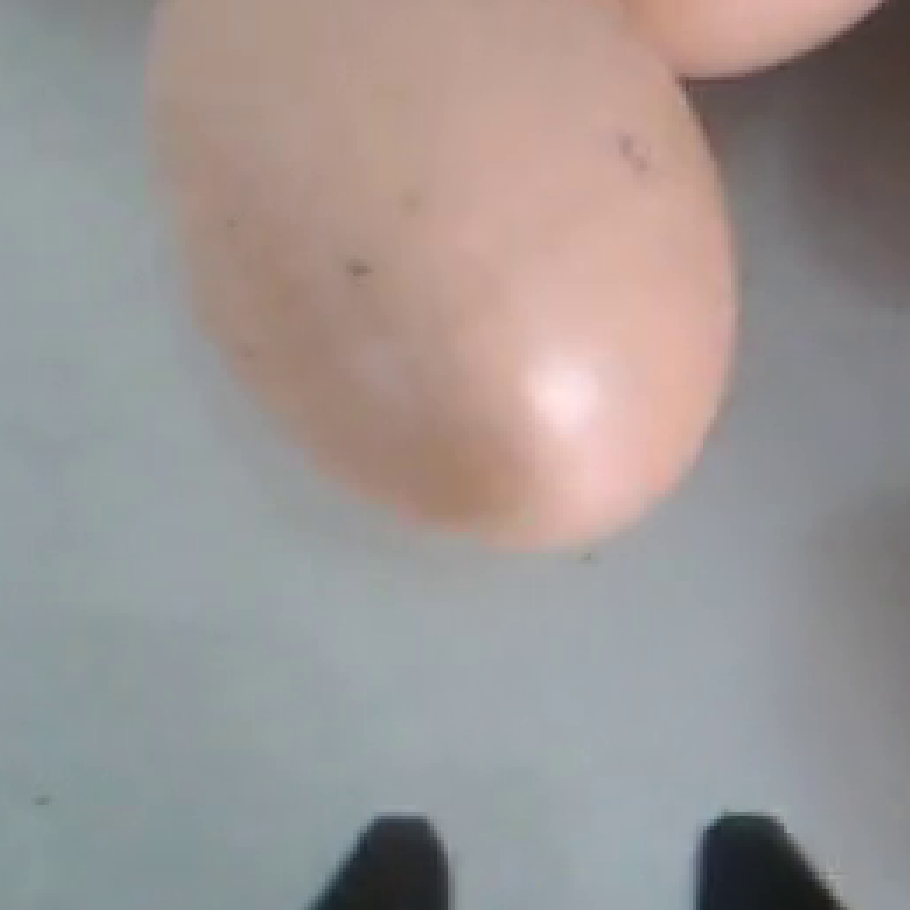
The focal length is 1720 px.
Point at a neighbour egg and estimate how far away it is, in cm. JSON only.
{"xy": [446, 187], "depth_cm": 12.0}
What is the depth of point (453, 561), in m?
0.165
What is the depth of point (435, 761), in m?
0.163
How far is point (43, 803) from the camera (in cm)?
15.7
